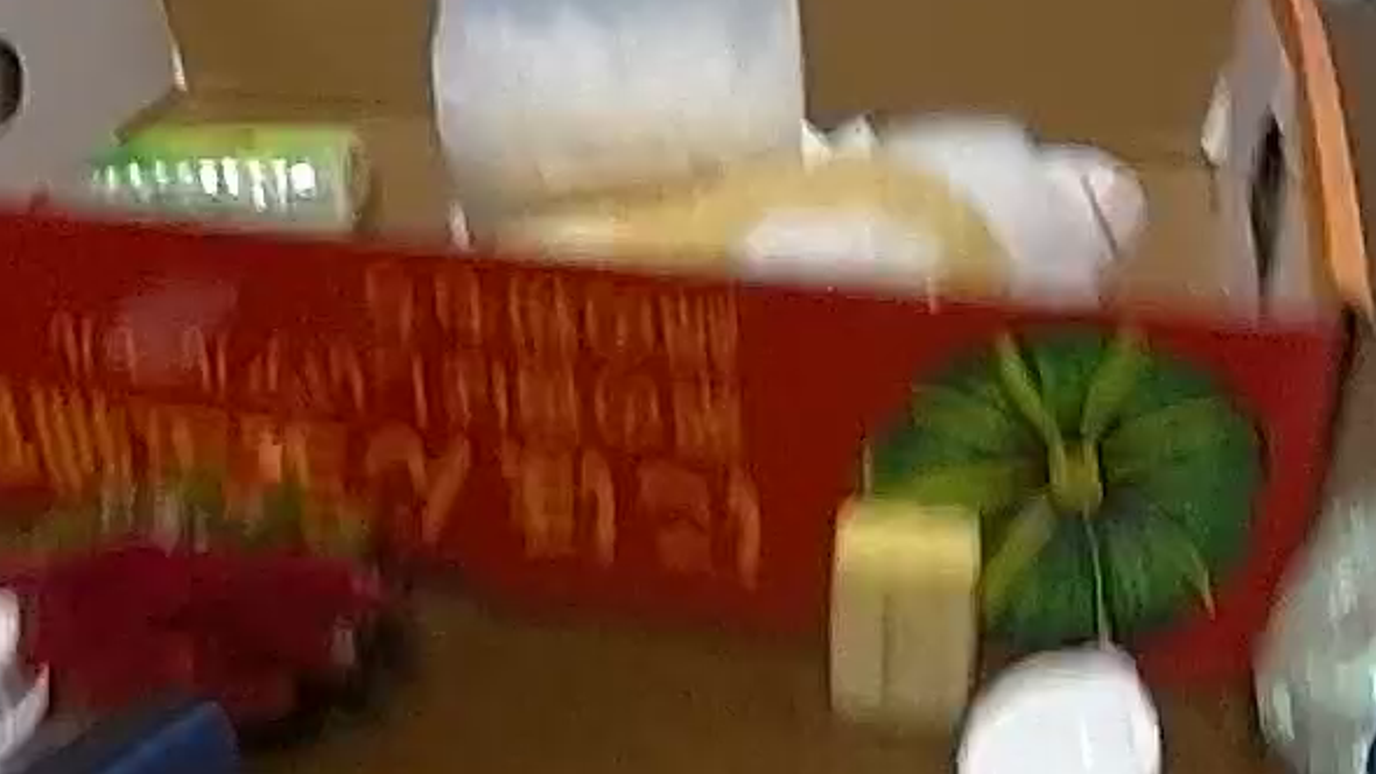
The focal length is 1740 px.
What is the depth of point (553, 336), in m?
0.257
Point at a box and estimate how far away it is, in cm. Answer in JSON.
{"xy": [570, 392], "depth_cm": 26.2}
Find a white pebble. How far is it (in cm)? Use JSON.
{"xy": [1059, 754], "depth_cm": 24.0}
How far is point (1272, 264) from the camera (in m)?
0.328
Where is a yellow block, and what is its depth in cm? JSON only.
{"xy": [901, 602], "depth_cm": 25.4}
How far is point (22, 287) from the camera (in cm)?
27.2
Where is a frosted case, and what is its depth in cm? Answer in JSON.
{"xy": [616, 54], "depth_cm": 30.1}
